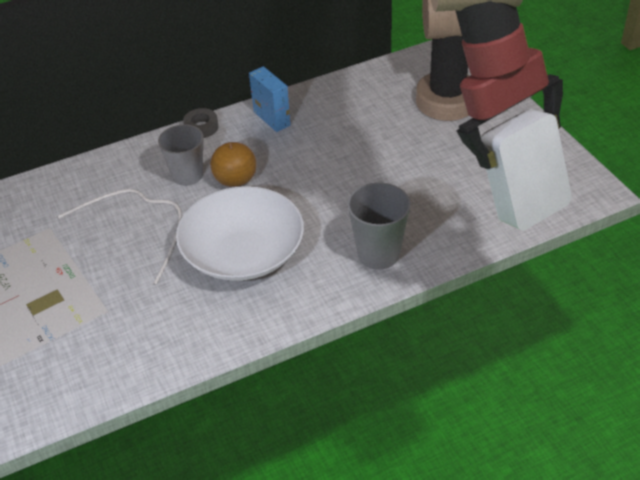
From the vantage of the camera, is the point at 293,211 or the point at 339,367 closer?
the point at 293,211

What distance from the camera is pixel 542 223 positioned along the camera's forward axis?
4.690 ft

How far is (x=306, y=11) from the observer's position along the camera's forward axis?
1.954 meters

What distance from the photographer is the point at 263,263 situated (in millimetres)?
1390

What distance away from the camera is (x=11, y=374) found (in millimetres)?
1273

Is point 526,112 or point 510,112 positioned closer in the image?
point 526,112

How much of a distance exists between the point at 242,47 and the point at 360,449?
86.2cm

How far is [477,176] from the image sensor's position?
4.949 feet

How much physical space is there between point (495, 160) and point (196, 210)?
0.529m

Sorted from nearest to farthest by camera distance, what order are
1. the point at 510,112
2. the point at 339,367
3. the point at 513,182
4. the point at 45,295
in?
the point at 513,182, the point at 45,295, the point at 510,112, the point at 339,367

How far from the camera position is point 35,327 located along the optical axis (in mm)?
1328

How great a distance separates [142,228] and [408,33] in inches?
68.88

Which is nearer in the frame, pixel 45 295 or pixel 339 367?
pixel 45 295

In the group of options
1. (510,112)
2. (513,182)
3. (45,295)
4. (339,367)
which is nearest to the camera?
(513,182)

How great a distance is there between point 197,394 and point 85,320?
0.203 m

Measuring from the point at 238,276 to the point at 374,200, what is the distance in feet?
0.747

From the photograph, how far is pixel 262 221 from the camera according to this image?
4.734ft

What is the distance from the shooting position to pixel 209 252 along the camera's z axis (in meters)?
1.409

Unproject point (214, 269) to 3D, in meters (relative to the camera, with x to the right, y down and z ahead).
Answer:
(-0.154, 0.043, 1.379)

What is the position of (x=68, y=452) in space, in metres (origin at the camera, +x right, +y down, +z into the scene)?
(-0.525, 0.444, 1.973)

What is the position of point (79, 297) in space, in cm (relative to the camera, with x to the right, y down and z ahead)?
(-34.7, 8.3, 136.4)

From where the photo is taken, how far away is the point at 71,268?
1.405 m

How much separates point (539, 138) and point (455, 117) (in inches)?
21.09
